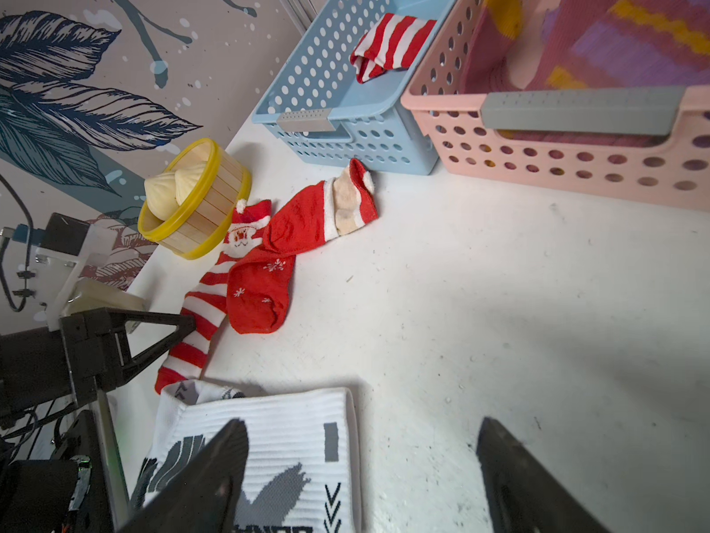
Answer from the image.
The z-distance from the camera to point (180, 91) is 55.5 centimeters.
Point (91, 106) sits 48.4 centimeters from the camera.
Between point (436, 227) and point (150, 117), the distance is 56.7 centimeters.
